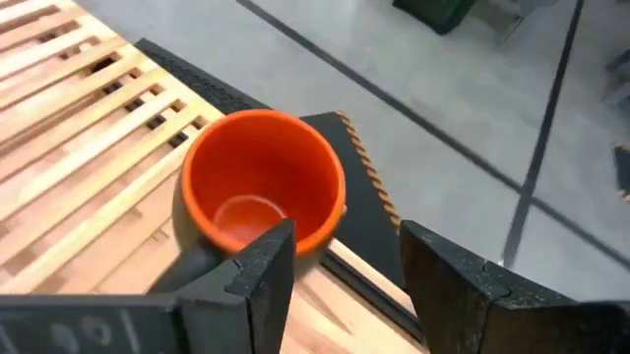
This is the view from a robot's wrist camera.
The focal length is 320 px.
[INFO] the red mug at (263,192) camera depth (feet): 0.7
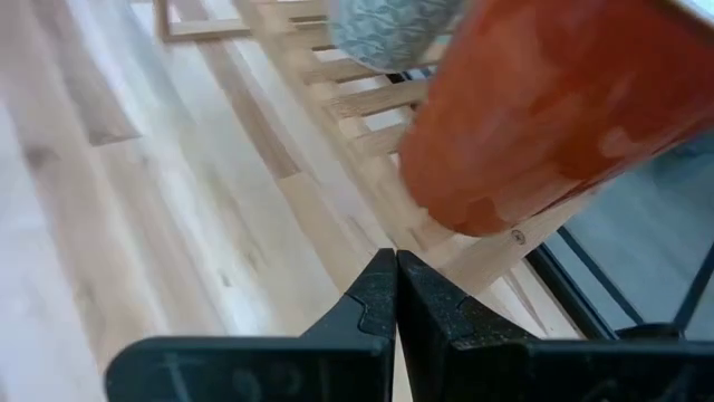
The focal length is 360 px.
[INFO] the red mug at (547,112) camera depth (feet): 0.4
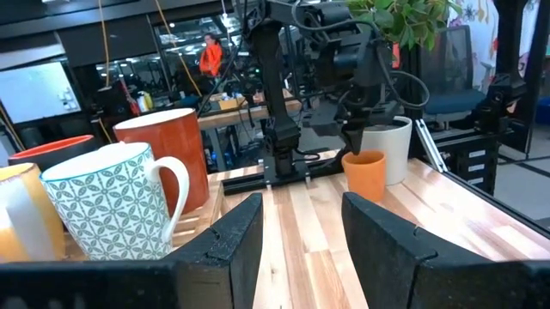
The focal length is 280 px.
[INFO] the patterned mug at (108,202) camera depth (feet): 0.7
